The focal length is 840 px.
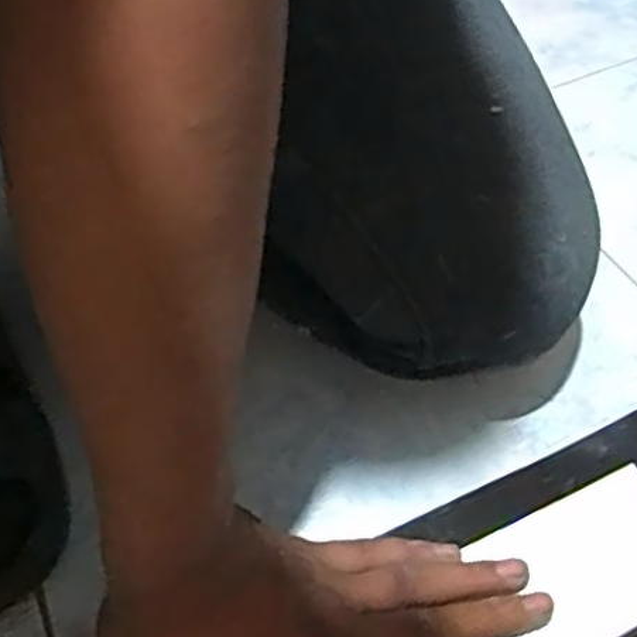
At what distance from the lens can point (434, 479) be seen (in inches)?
18.61

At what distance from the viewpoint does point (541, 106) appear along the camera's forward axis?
41.8cm

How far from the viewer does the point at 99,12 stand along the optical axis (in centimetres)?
21.6

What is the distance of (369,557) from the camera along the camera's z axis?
0.407m

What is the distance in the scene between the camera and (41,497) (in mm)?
451

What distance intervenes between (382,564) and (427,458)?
0.305 feet

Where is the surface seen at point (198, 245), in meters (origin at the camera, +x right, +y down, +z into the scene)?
(-0.035, -0.023, 0.256)

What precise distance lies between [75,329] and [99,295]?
0.019 meters

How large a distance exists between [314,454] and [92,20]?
31.3cm

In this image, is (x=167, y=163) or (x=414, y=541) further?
(x=414, y=541)

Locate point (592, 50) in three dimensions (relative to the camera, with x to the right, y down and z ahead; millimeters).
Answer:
(248, -243, 723)

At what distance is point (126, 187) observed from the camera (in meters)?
0.244

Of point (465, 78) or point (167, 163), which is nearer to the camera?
point (167, 163)

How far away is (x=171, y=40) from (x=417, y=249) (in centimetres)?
19.7

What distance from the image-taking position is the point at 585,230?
1.390 ft

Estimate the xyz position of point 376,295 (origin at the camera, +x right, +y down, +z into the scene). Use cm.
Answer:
(2.9, -1.2, 41.7)

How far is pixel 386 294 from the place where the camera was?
1.358 feet

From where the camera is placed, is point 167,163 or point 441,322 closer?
point 167,163

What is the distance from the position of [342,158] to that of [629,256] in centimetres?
28.5

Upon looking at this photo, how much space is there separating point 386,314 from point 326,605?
0.137 m

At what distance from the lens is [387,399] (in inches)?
19.95
